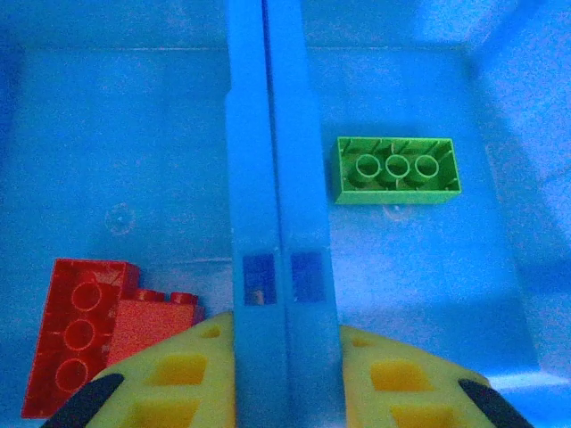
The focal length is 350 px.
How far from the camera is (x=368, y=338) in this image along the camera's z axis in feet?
0.254

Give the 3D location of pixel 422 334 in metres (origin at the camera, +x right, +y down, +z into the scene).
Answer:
(0.058, 0.051, 0.145)

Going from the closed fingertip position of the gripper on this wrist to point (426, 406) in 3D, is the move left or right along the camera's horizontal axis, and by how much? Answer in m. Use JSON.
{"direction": "right", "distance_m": 0.021}

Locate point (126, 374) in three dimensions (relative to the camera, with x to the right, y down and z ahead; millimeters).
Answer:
(-29, 30, 64)

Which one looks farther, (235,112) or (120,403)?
(235,112)

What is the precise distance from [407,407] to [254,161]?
56 mm

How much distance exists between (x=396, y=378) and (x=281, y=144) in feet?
0.178

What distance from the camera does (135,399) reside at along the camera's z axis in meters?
0.056

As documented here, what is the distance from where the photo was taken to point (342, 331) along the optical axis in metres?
0.082

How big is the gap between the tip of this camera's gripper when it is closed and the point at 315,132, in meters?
0.055

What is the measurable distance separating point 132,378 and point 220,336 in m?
0.020

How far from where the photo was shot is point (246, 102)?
83 millimetres

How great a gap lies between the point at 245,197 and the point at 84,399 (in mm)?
46

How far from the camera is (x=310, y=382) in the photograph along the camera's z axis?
6.6cm

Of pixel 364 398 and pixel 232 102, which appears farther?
pixel 232 102

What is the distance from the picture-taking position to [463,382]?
0.198ft

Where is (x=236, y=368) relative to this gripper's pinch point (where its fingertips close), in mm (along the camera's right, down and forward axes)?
(-10, -5, -28)

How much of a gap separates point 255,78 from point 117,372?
0.230 feet

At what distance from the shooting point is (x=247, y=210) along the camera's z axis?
7.6 centimetres

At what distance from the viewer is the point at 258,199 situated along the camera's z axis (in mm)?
76

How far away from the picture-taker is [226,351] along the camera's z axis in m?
0.071

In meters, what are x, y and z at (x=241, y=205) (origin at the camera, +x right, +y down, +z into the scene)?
(-0.010, -0.002, 0.076)

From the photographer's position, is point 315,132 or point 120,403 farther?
point 315,132
